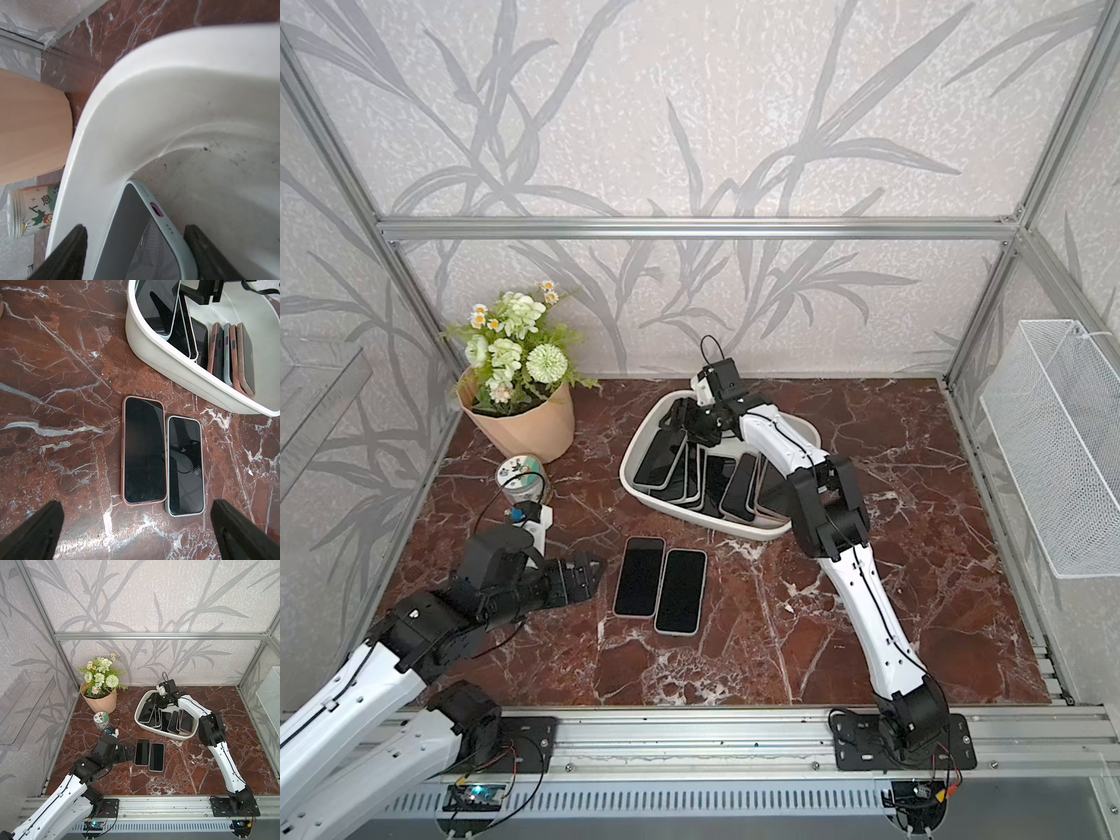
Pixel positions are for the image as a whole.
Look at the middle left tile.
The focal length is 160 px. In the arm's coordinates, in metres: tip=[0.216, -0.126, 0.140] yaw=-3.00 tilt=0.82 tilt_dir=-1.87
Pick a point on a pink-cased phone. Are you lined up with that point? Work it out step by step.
Pink-cased phone: pixel (143, 449)
Spot straight below the gripper: (95, 483)
Error right in the image ≈ 0.068 m
Error up in the image ≈ 0.042 m
Image right, in the arm's axes = (cos(yaw), sin(yaw)) = (cos(-3.00), sin(-3.00)) = (-0.990, -0.141)
Image up, in the arm's axes = (-sin(yaw), cos(yaw)) = (0.141, -0.990)
Move = error right × image right + error up × image up = 0.068 × (-0.990, -0.141) + 0.042 × (0.141, -0.990) = (-0.061, -0.051) m
New position = tip + move = (0.216, -0.126) + (-0.061, -0.051) = (0.155, -0.177) m
Length of the move = √((-0.061)² + (-0.051)²) = 0.080 m
Lined up (within 0.02 m)? 0.080 ≥ 0.02, so no
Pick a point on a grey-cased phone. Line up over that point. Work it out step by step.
Grey-cased phone: pixel (185, 464)
Spot straight below the gripper: (95, 483)
Error right in the image ≈ 0.145 m
Error up in the image ≈ 0.022 m
Image right, in the arm's axes = (cos(yaw), sin(yaw)) = (cos(-3.00), sin(-3.00)) = (-0.990, -0.141)
Image up, in the arm's axes = (-sin(yaw), cos(yaw)) = (0.141, -0.990)
Move = error right × image right + error up × image up = 0.145 × (-0.990, -0.141) + 0.022 × (0.141, -0.990) = (-0.140, -0.042) m
New position = tip + move = (0.216, -0.126) + (-0.140, -0.042) = (0.076, -0.168) m
Length of the move = √((-0.140)² + (-0.042)²) = 0.146 m
Already lined up (within 0.02 m)? 0.146 ≥ 0.02, so no
